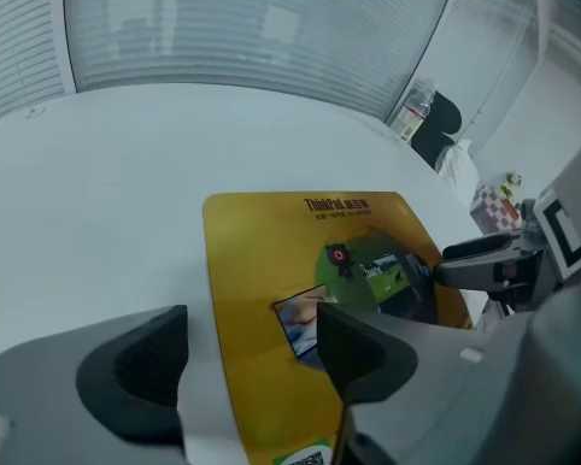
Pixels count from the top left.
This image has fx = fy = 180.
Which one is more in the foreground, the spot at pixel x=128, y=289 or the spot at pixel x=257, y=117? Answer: The spot at pixel x=128, y=289
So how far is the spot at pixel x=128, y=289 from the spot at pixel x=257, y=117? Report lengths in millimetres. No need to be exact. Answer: 286 mm
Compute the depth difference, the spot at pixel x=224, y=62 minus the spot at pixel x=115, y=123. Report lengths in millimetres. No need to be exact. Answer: 140 mm
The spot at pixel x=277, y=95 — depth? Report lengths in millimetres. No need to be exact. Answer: 347 mm
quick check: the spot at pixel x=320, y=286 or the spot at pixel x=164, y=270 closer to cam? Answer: The spot at pixel x=164, y=270
